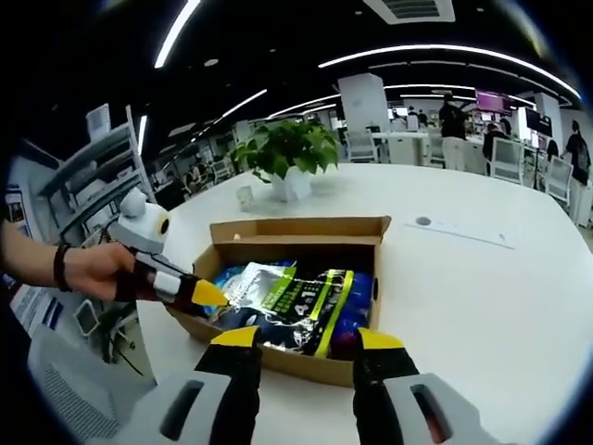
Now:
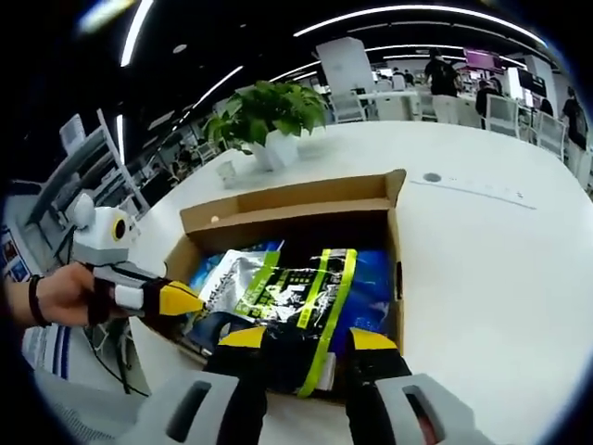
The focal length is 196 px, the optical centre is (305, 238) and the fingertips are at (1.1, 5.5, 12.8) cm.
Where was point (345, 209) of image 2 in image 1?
[344, 241]
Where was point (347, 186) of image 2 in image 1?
[349, 224]
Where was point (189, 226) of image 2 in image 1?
[216, 238]
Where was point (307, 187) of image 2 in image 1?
[315, 221]
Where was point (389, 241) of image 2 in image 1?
[373, 266]
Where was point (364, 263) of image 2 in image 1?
[357, 282]
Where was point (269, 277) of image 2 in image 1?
[287, 285]
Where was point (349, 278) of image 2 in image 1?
[347, 290]
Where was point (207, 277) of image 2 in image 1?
[227, 282]
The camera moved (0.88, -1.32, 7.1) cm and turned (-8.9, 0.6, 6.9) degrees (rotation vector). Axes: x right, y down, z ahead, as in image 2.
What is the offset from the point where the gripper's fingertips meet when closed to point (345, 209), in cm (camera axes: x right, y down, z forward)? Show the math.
In image 1: (344, 241)
Lens distortion: small
Corrected for the turn = (344, 241) rotated by (8.9, -0.6, -6.9) degrees = (341, 206)
Shift in x = 341 − 345 = -4 px, too small to triangulate
Estimated depth ≈ 17.8 cm
Right of the camera = (x − centre x) × depth / focal length = (345 − 305) × 17.8 / 196 = 3.6 cm
Down from the camera = (y − centre y) × depth / focal length = (209 − 238) × 17.8 / 196 = -2.6 cm
From the fingertips = (right, down, depth) − fingertips = (3.6, -2.6, 17.8) − (1.1, 5.5, 12.8) = (2.5, -8.1, 5.0) cm
Is that point where the fingertips would close? no
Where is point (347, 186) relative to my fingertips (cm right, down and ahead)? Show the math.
In image 1: (349, 224)
Lens distortion: small
Corrected for the turn = (349, 224) rotated by (8.9, -0.6, -6.9) degrees = (344, 188)
Shift in x = 344 − 347 = -3 px, too small to triangulate
Estimated depth ≈ 31.4 cm
Right of the camera ≈ 7.0 cm
Down from the camera ≈ -8.6 cm
From the fingertips = (right, down, depth) − fingertips = (7.0, -8.6, 31.4) − (1.1, 5.5, 12.8) = (5.9, -14.1, 18.6) cm
Is that point where the fingertips would close? no
